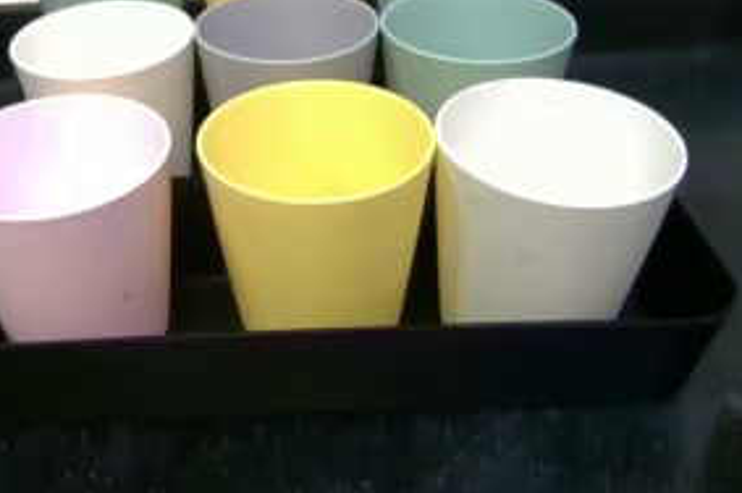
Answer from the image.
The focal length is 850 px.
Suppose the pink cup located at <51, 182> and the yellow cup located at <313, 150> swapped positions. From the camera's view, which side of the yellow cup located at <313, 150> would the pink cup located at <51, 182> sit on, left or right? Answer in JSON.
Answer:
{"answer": "right"}
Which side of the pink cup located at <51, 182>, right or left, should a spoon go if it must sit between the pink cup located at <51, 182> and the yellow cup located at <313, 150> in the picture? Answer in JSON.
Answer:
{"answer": "right"}
